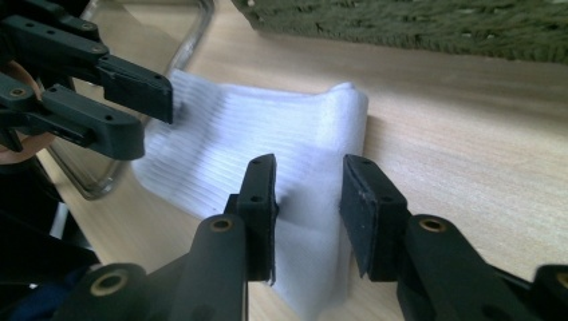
### What depth does the camera see the spot at <540, 202> at?
9.6 centimeters.

### What depth does the camera see the sock near <268, 126> at?
15.8 centimeters.

### What depth does the camera see the spot at <277, 282> at?
10.3 centimeters.

